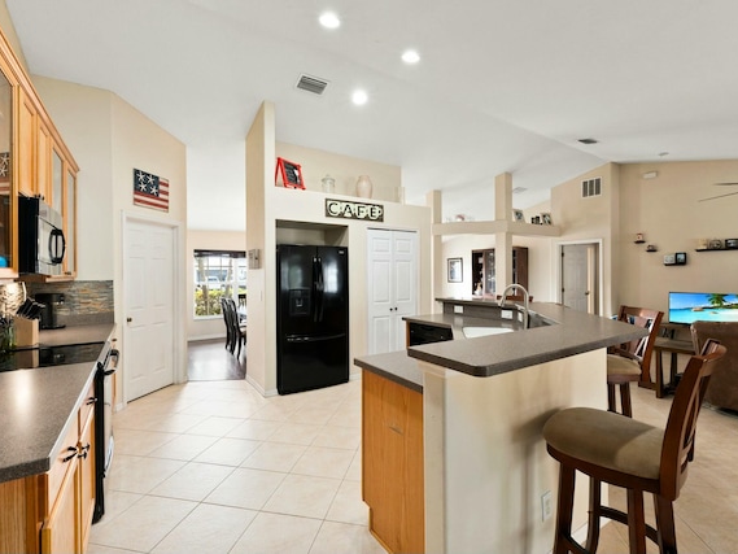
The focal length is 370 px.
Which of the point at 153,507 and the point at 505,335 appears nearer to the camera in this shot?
the point at 505,335

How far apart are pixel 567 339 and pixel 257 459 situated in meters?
2.19

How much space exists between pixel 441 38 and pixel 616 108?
1999mm

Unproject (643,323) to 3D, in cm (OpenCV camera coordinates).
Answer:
(200, 34, 272)

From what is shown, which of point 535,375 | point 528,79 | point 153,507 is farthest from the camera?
point 528,79

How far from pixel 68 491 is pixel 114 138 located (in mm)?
3326

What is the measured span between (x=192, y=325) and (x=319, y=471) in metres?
6.47

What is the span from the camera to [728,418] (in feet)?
10.7

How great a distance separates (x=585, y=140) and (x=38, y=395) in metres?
5.48

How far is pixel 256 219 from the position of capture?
4240 mm

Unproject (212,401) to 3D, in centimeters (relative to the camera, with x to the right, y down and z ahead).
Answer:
(-161, 127, 382)

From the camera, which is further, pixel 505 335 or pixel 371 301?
pixel 371 301

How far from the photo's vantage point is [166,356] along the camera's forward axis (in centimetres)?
430

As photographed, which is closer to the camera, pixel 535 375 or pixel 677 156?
pixel 535 375

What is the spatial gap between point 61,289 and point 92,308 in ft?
0.92

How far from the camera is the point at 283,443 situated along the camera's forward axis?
286 cm

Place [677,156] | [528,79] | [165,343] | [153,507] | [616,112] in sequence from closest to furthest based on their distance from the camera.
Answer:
[153,507]
[528,79]
[616,112]
[165,343]
[677,156]

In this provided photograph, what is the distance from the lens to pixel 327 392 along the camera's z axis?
13.4 feet

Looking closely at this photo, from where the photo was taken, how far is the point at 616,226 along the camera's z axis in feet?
20.5

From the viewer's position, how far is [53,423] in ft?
3.51

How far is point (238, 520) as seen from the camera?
195 cm

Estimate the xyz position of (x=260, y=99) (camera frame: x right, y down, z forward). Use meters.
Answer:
(-1.11, -1.81, 3.80)

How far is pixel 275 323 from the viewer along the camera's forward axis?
3.99 metres
